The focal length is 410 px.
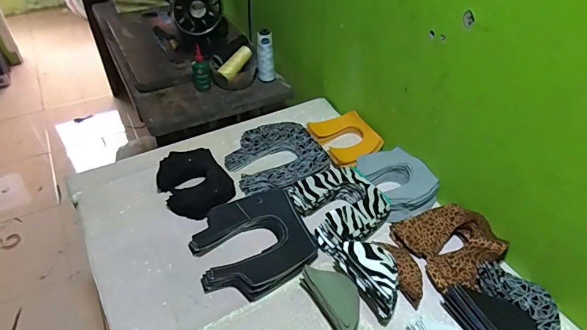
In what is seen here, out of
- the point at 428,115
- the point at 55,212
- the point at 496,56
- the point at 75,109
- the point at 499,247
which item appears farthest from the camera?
the point at 75,109

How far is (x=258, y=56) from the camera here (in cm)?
106.3

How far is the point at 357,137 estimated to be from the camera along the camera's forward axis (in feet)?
3.004

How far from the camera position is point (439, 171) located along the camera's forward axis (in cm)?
75.6

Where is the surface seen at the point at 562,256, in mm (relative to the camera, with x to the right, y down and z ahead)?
(393, 134, 599)

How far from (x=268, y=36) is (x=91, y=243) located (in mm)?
650

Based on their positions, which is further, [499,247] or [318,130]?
[318,130]

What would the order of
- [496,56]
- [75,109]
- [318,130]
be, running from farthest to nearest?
[75,109] → [318,130] → [496,56]

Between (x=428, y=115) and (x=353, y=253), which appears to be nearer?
(x=353, y=253)

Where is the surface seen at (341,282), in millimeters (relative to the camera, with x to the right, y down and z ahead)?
(70, 172, 597)

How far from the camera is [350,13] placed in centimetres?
85.4

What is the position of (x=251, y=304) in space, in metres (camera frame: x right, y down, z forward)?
(-0.064, 0.212, 0.625)

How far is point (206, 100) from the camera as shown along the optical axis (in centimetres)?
104.0

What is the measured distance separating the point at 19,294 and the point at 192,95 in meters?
0.984

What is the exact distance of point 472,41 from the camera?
0.592 metres

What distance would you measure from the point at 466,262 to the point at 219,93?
0.712 metres

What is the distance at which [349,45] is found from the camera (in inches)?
34.41

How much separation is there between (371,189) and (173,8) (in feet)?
2.236

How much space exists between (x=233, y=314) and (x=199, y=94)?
64.9 cm

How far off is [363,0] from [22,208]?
1681 mm

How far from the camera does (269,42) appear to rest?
41.33 inches

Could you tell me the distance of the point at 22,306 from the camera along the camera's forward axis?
138.1 cm

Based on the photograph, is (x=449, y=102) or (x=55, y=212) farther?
(x=55, y=212)
